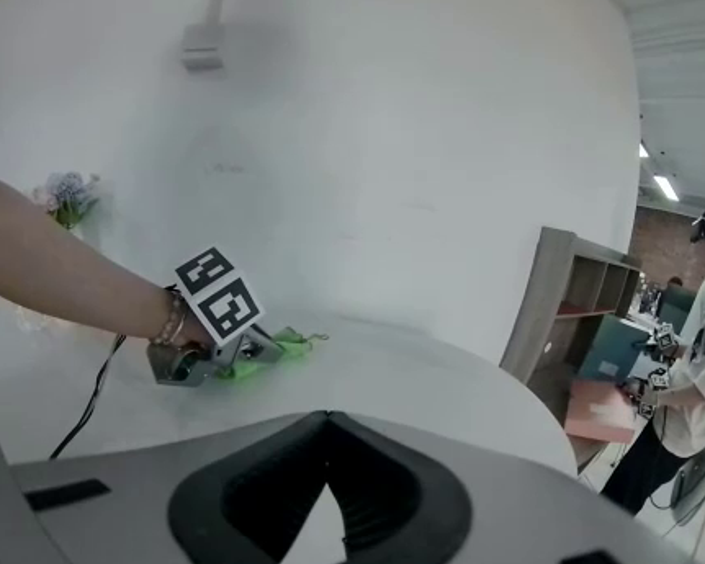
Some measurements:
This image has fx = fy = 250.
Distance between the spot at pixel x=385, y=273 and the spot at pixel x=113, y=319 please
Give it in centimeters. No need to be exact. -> Approximately 55 centimeters.
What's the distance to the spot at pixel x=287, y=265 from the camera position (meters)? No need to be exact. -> Its depth is about 0.55 meters.
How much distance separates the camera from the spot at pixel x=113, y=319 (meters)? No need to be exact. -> Approximately 0.17 meters.
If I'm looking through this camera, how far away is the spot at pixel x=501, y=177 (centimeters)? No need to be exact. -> Around 63 centimeters.
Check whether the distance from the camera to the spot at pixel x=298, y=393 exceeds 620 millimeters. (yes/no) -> No
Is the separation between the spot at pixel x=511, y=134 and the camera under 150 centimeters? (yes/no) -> Yes
